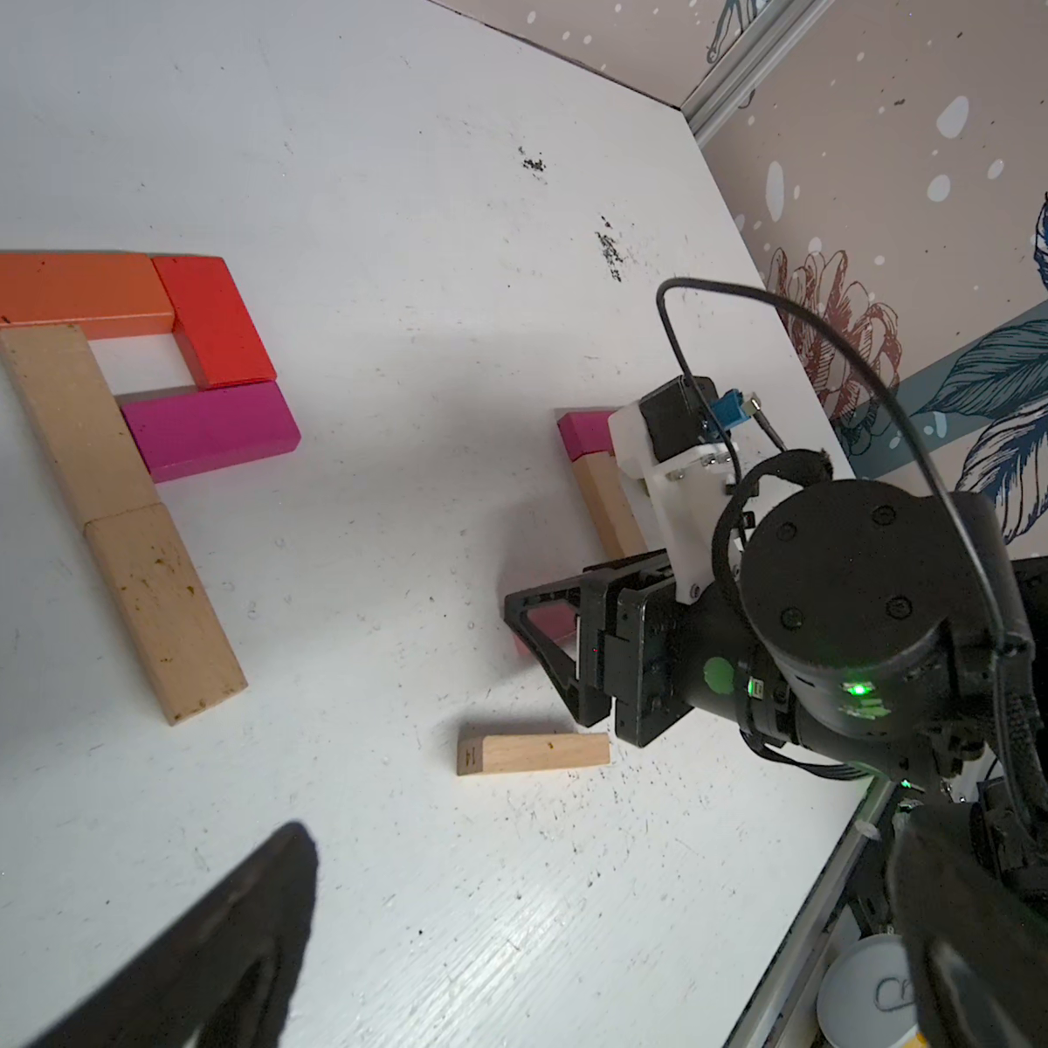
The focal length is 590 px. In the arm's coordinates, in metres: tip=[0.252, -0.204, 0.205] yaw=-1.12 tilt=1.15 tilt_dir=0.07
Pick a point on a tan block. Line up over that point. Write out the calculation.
Tan block: pixel (193, 671)
Spot straight below the gripper: (279, 872)
Offset right in the image ≈ -0.048 m
Offset up in the image ≈ 0.059 m
Image right, in the arm's axes = (cos(yaw), sin(yaw)) = (cos(-1.12), sin(-1.12)) = (0.436, -0.900)
Image up, in the arm's axes = (-sin(yaw), cos(yaw)) = (0.900, 0.436)
Move = offset right × image right + offset up × image up = -0.048 × (0.436, -0.900) + 0.059 × (0.900, 0.436) = (0.032, 0.069) m
New position = tip + move = (0.252, -0.204) + (0.032, 0.069) = (0.284, -0.135) m
Distance to move = √(0.032² + 0.069²) = 0.076 m
Lined up before moving (within 0.02 m)? 0.076 ≥ 0.02, so no
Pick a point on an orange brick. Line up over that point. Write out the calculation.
Orange brick: pixel (100, 293)
Spot straight below the gripper: (279, 872)
Offset right in the image ≈ -0.123 m
Offset up in the image ≈ 0.189 m
Image right, in the arm's axes = (cos(yaw), sin(yaw)) = (cos(-1.12), sin(-1.12)) = (0.436, -0.900)
Image up, in the arm's axes = (-sin(yaw), cos(yaw)) = (0.900, 0.436)
Move = offset right × image right + offset up × image up = -0.123 × (0.436, -0.900) + 0.189 × (0.900, 0.436) = (0.116, 0.193) m
New position = tip + move = (0.252, -0.204) + (0.116, 0.193) = (0.368, -0.011) m
Distance to move = √(0.116² + 0.193²) = 0.225 m
Lined up before moving (within 0.02 m)? 0.225 ≥ 0.02, so no
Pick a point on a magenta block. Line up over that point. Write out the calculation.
Magenta block: pixel (205, 430)
Spot straight below the gripper: (279, 872)
Offset right in the image ≈ -0.072 m
Offset up in the image ≈ 0.149 m
Image right, in the arm's axes = (cos(yaw), sin(yaw)) = (cos(-1.12), sin(-1.12)) = (0.436, -0.900)
Image up, in the arm's axes = (-sin(yaw), cos(yaw)) = (0.900, 0.436)
Move = offset right × image right + offset up × image up = -0.072 × (0.436, -0.900) + 0.149 × (0.900, 0.436) = (0.103, 0.130) m
New position = tip + move = (0.252, -0.204) + (0.103, 0.130) = (0.355, -0.074) m
Distance to move = √(0.103² + 0.130²) = 0.166 m
Lined up before moving (within 0.02 m)? 0.166 ≥ 0.02, so no
